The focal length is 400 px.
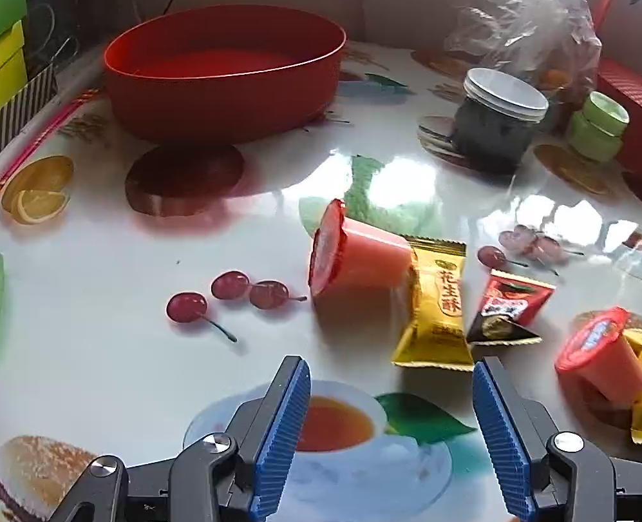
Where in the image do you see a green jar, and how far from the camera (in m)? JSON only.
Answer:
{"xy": [600, 127], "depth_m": 0.291}

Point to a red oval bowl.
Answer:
[226, 69]

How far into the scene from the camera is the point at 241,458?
7.6 cm

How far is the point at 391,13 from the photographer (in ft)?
1.45

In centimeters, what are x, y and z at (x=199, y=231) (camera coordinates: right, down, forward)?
(-7.0, -1.7, 21.9)

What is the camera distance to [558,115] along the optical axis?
338mm

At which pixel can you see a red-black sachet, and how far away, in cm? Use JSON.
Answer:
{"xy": [510, 305], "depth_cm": 18.1}

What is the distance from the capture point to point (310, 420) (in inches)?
6.15

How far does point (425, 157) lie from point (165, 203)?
0.19m

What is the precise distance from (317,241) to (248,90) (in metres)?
0.12

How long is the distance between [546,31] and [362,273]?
31.1cm

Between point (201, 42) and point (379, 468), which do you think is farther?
point (201, 42)

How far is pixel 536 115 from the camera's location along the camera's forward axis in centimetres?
25.0

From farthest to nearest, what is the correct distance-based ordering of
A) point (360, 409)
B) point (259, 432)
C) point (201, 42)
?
point (201, 42), point (360, 409), point (259, 432)

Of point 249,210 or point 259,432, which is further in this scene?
point 249,210

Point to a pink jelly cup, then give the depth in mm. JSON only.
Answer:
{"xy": [355, 256], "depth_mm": 175}

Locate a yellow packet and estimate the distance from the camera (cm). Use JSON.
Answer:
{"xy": [439, 308], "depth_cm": 17.3}

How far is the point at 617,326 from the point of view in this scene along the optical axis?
145mm

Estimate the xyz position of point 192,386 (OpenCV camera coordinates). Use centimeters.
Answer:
(-5.8, 5.4, 16.2)

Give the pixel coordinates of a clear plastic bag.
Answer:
(526, 8)

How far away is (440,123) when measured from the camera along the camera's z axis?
1.064 ft

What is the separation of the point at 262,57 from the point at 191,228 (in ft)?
0.82

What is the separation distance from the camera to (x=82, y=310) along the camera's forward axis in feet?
0.59
